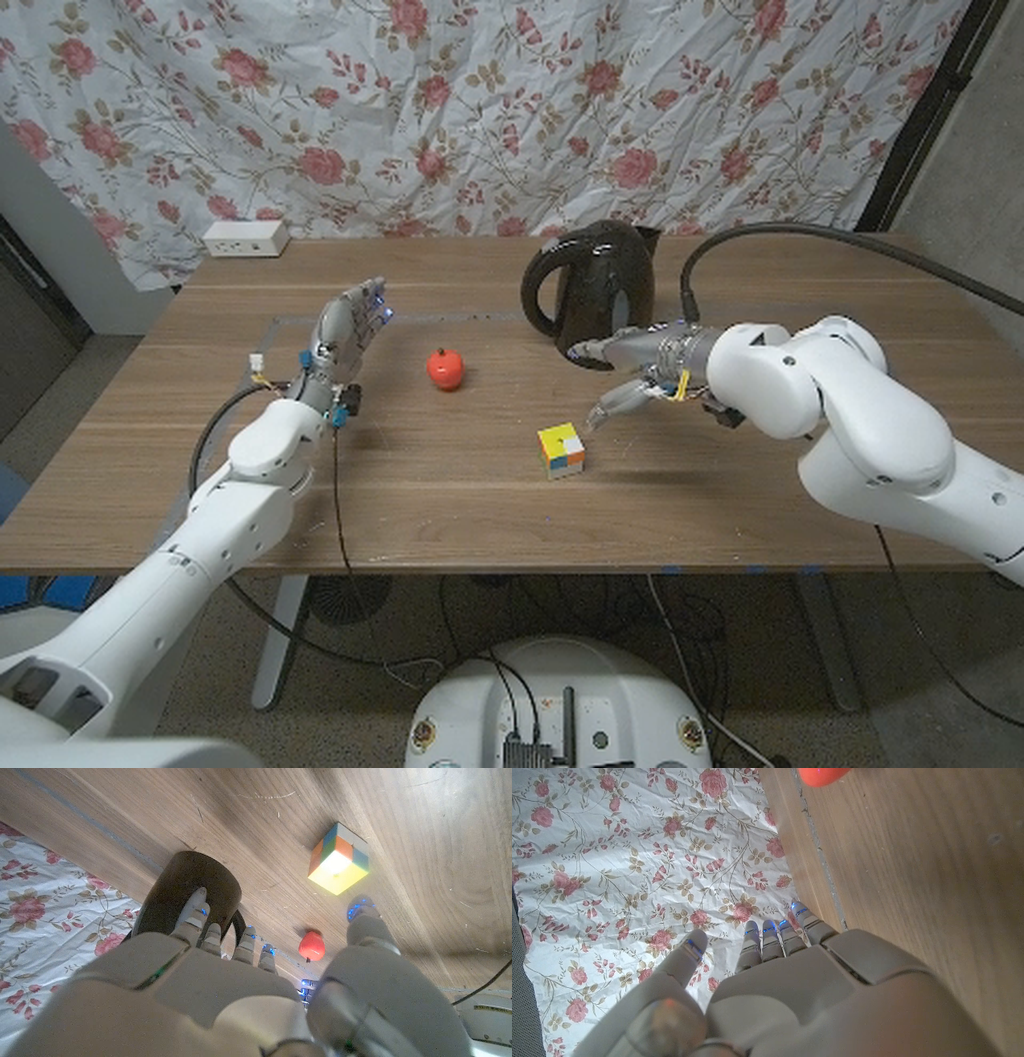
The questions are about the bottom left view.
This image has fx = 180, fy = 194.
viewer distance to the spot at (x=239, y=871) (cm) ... 32.7
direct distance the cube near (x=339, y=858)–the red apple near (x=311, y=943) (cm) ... 22.8
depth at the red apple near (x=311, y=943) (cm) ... 39.2
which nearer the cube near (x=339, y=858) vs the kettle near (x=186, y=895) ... cube
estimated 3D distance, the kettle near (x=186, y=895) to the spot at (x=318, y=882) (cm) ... 19.6
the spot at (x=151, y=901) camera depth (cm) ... 28.6
